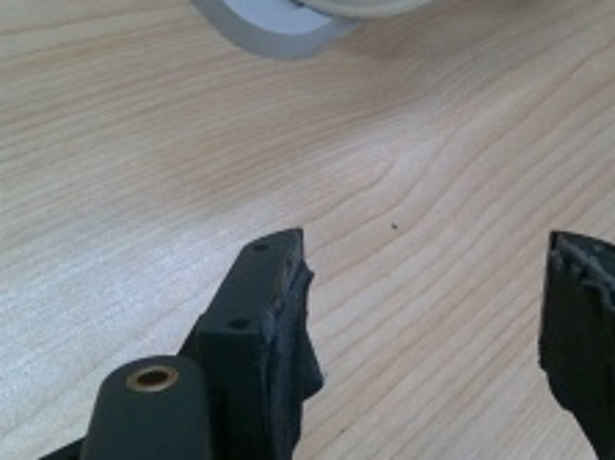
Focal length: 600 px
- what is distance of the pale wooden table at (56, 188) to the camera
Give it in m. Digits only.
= 0.162
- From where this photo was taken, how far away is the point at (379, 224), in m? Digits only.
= 0.189
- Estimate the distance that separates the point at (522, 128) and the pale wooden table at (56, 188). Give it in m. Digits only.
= 0.167
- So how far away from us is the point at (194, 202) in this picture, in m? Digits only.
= 0.172
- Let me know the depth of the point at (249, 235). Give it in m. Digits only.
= 0.173
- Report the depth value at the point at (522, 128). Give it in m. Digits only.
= 0.230
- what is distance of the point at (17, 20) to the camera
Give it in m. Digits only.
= 0.179
